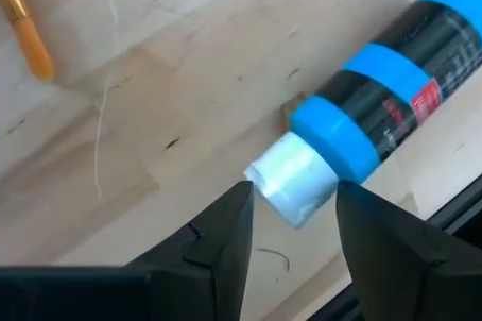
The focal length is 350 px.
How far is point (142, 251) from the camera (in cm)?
12.3
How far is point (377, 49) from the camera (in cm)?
11.0
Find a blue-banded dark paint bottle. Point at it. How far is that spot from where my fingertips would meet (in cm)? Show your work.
Where the fingertips would meet: pixel (298, 193), depth: about 11.0 cm
Blue-banded dark paint bottle: pixel (408, 70), depth: about 10.4 cm
Ahead = object depth - fingertip depth = 10.4 - 11.0 = -0.6 cm
Right of the fingertips: about 3.3 cm
Down from the fingertips: about -3.8 cm
Total distance = sqrt(ahead^2 + right^2 + down^2) = sqrt((-0.6)^2 + 3.3^2 + (-3.8)^2) = 5.1 cm
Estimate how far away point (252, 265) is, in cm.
14.3
